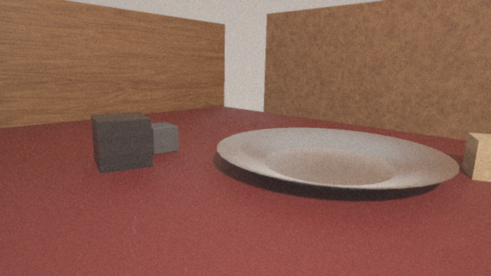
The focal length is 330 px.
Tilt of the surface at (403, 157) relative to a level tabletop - 19 deg
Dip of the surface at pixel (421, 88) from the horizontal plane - 90 deg
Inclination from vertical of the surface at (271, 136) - 70 deg
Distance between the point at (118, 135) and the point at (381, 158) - 31cm
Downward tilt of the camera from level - 12 deg
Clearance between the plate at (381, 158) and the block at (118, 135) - 7cm
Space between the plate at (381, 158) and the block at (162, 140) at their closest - 6cm
